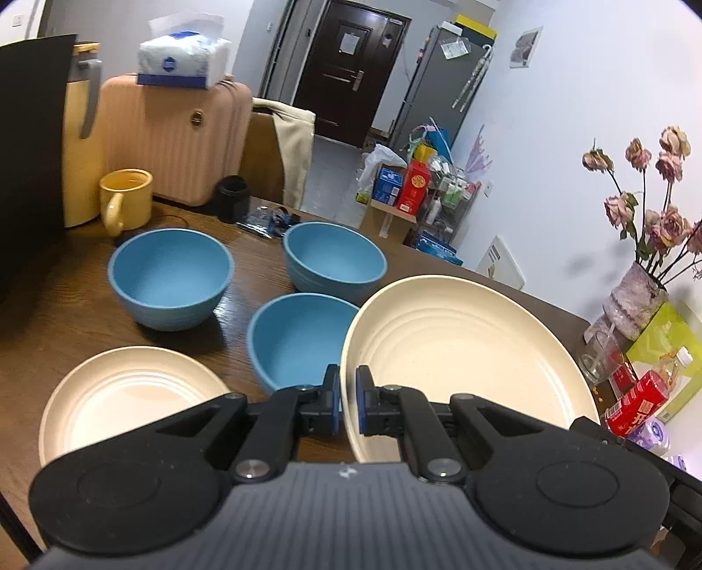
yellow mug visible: yes
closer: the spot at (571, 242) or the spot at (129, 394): the spot at (129, 394)
